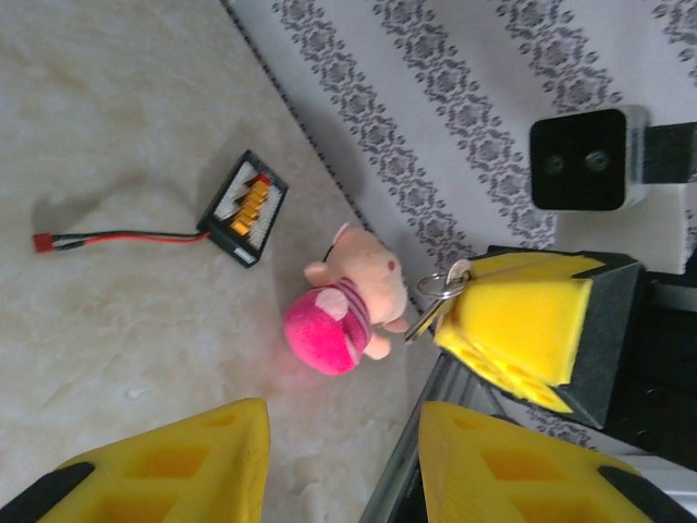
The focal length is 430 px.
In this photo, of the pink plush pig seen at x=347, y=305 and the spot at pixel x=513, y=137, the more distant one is the spot at pixel x=513, y=137.
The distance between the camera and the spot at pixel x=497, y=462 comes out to 70 mm.
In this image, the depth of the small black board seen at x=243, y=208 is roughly 446 mm.
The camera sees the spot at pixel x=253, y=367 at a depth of 388 mm.
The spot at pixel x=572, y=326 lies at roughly 124 mm from the camera.
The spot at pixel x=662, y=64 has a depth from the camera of 509 mm.
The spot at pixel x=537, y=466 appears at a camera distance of 69 mm.
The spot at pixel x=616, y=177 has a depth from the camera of 168 mm.
